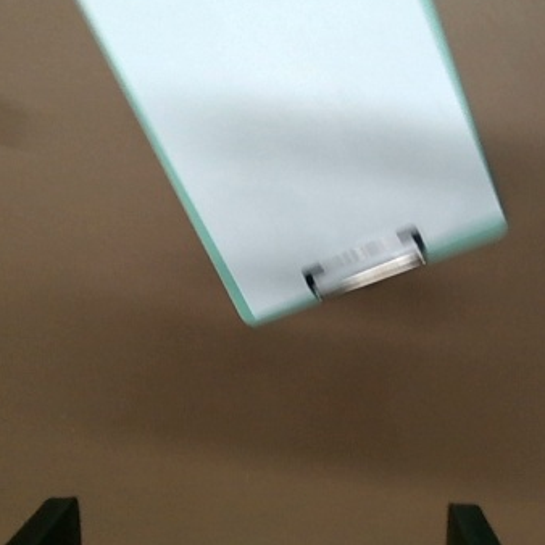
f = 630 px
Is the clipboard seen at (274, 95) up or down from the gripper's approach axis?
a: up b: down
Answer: a
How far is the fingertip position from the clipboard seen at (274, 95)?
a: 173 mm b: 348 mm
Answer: b
